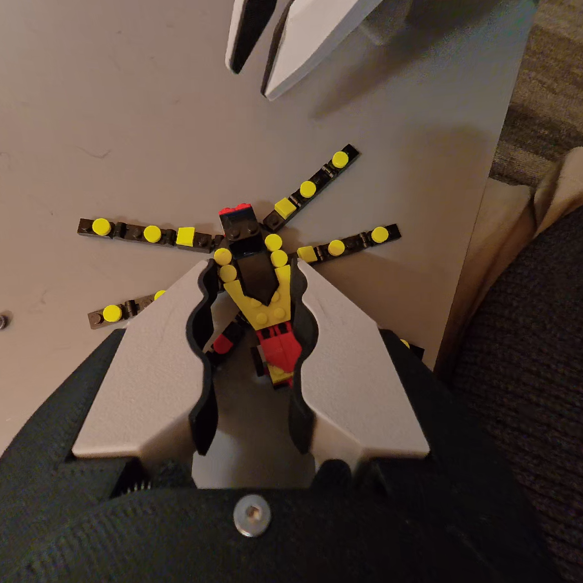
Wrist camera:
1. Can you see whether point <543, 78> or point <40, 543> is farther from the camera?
Point <543, 78>
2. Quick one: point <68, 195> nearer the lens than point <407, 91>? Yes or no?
Yes
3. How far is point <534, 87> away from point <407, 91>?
135.8 cm
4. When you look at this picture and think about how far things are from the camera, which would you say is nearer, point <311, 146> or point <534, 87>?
Point <311, 146>
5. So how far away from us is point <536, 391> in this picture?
14.4 cm
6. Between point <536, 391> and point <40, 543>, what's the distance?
17.3 cm
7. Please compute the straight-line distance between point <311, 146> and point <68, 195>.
13.3 cm
